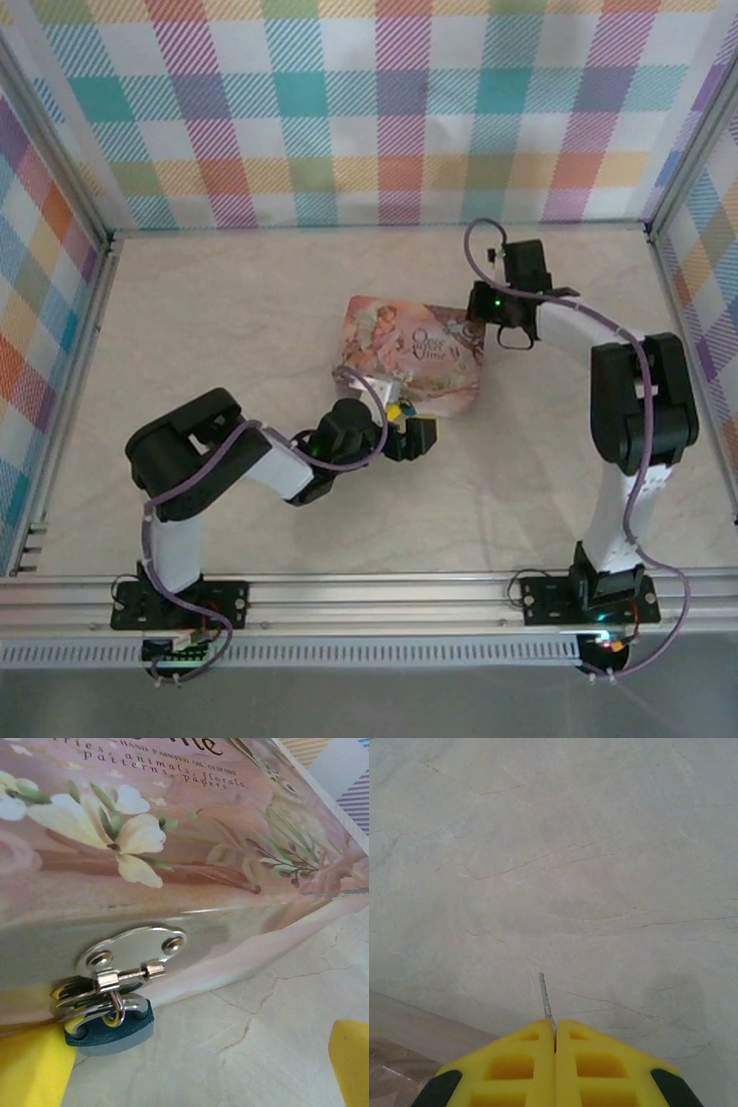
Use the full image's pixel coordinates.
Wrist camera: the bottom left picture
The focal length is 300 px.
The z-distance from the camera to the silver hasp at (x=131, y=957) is 3in.
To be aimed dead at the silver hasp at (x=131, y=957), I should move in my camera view up.
